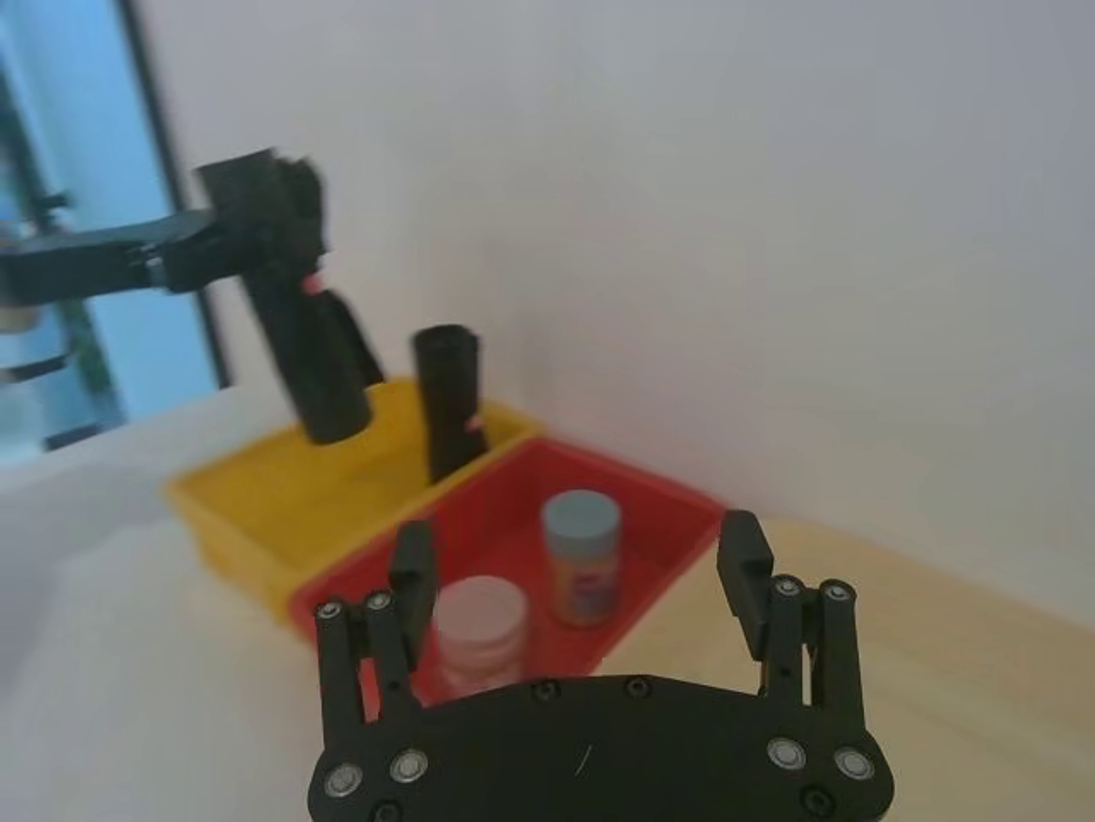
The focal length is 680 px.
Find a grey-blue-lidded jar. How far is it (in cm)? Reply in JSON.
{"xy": [579, 521], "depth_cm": 42.0}
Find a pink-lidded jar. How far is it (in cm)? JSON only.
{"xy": [481, 615], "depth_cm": 35.3}
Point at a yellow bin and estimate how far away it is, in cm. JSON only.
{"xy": [279, 509], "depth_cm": 56.5}
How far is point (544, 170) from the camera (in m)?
0.476
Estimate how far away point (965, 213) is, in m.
0.320
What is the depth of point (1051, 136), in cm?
28.7
